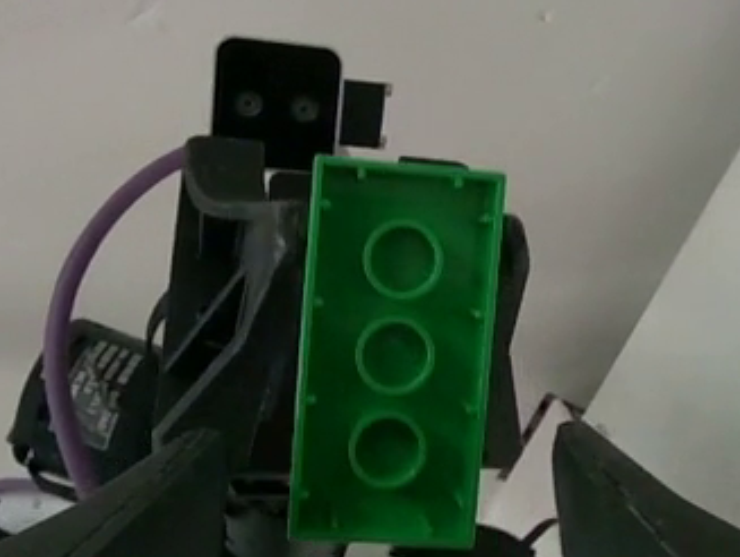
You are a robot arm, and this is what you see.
<question>How much is the distance from the surface at (403, 238) to the green brick seen at (394, 354)? Measure in mm. Number only.</question>
<answer>19</answer>
<question>what is distance of the green brick seen at (394, 354) to the camera
Measure in mm. Number only.</question>
<answer>146</answer>
<question>Camera distance of the surface at (632, 3)? Measure in mm. Number only.</question>
<answer>689</answer>
<question>Along the viewing direction, how far away is the surface at (465, 279)? Measure in mm. Number only.</question>
<answer>147</answer>
<question>Distance of the surface at (582, 32) from the lens? Measure in mm. Number only.</question>
<answer>694</answer>
<question>Checking: how far is the surface at (684, 447) from my camera right now? Measure in mm. Number only.</question>
<answer>546</answer>
<question>whats closer to the camera the surface at (168, 537) or the surface at (148, 48)</question>
<answer>surface at (168, 537)</answer>
